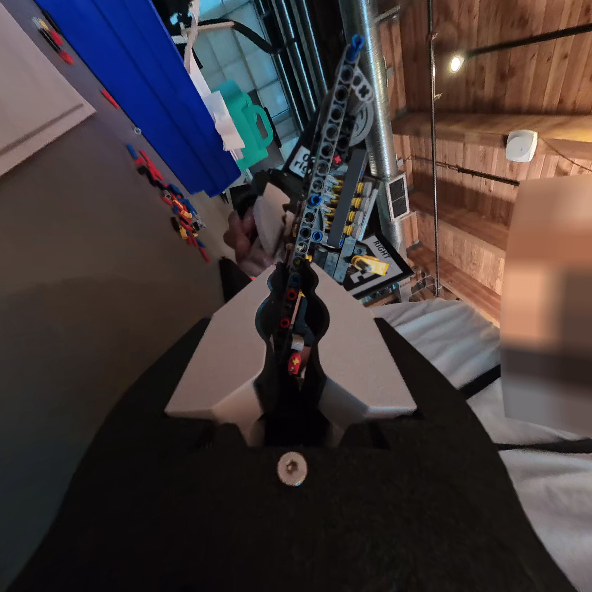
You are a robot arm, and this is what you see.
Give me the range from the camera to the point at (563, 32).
1852 mm

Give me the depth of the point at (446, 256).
4656 mm

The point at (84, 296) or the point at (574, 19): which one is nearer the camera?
The point at (84, 296)

